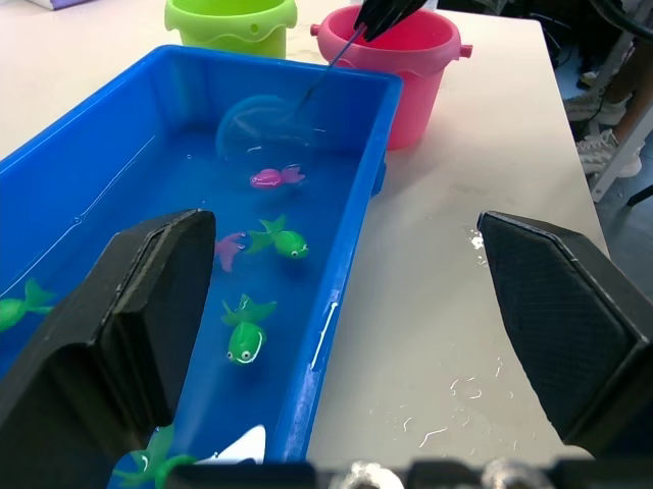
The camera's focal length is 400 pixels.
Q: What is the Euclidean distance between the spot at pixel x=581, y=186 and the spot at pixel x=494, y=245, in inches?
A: Somewhere around 11.9 in.
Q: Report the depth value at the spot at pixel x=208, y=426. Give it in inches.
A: It's about 6.8 in away.
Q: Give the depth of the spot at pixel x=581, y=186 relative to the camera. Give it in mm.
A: 332 mm, roughly.
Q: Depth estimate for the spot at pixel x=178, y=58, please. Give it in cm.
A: Approximately 29.8 cm.
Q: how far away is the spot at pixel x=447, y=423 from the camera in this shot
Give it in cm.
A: It's 18.6 cm away.
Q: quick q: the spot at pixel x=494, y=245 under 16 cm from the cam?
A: yes
